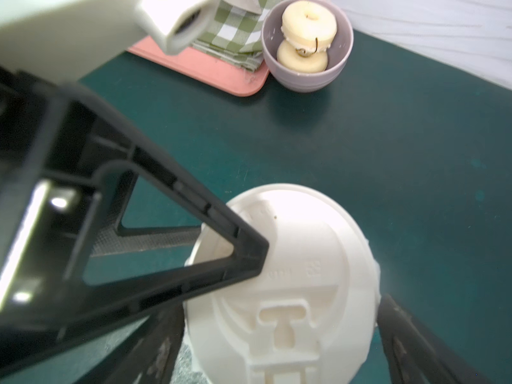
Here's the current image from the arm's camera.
the lilac bowl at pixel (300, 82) in-plane TCP correction:
3.5 cm to the right, 7.9 cm up.
fingertip-to-green checked cloth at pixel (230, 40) lateral offset:
7.1 cm to the left.
fingertips to the lilac bowl along approach axis:
25.0 cm.
the rigid white lid alignment move from the gripper axis:
0.4 cm to the right, 1.0 cm down.
